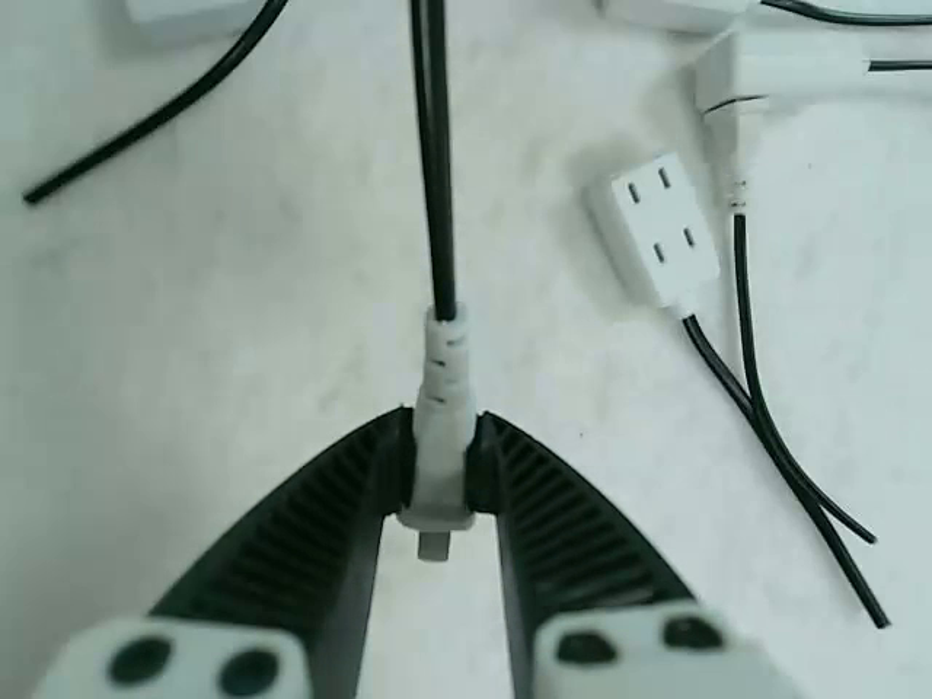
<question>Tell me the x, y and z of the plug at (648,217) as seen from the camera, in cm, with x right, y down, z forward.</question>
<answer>(5.5, -4.4, 21.7)</answer>
